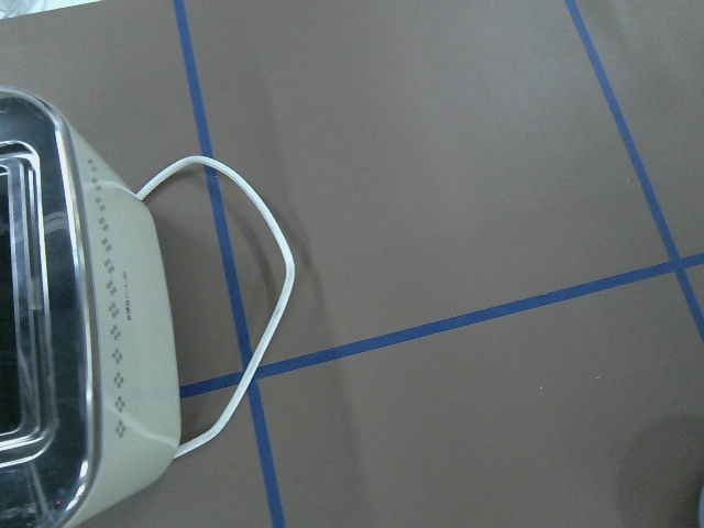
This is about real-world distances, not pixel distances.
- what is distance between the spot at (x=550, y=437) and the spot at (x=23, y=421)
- 384 millimeters
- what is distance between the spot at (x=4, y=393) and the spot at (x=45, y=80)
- 328 millimeters
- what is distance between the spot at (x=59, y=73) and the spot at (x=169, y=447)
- 372 millimeters
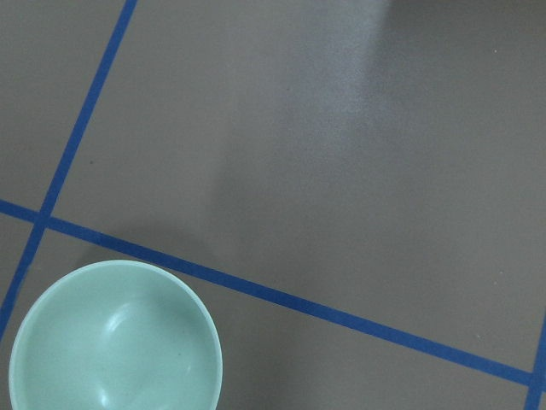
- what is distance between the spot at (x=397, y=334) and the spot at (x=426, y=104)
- 185 millimeters
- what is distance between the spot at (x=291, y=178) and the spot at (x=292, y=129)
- 41 millimeters
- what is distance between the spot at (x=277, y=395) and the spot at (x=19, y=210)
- 252 millimeters
